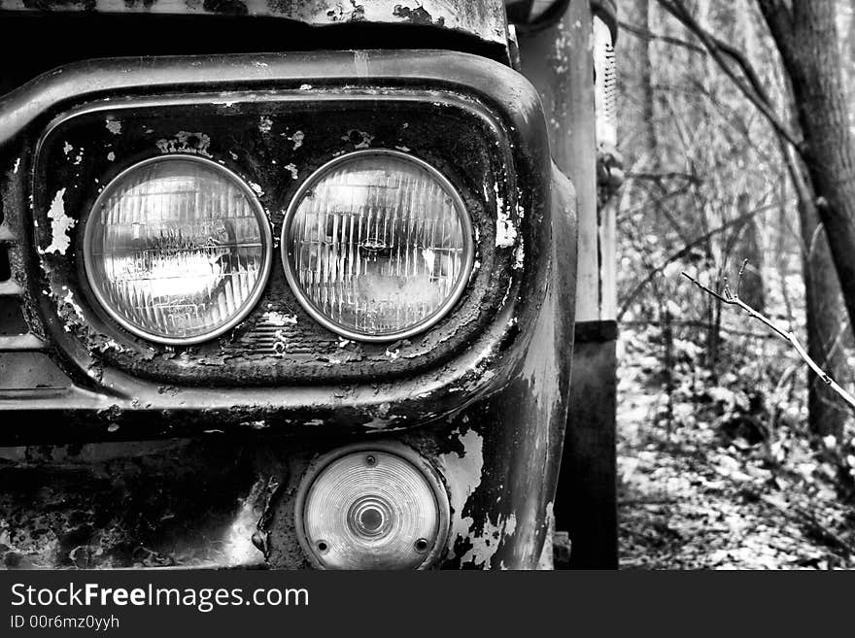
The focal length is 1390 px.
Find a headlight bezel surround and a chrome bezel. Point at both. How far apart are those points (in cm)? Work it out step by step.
Headlight bezel surround: at (277, 186), depth ≈ 106.4 cm
Chrome bezel: at (348, 329), depth ≈ 106.9 cm
Difference in the image plane ≈ 12.2 cm
Depth difference = 106.9 - 106.4 = 0.5 cm
Distance = sqrt(difference in the image plane^2 + depth difference^2) = sqrt(12.2^2 + 0.5^2) = 12.2 cm
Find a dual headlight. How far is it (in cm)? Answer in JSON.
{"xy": [328, 247], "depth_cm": 106.6}
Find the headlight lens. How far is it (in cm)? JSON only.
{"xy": [377, 246], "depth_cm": 106.3}
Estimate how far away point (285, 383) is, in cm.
106.7
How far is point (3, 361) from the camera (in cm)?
110.6
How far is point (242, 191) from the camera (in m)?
1.07
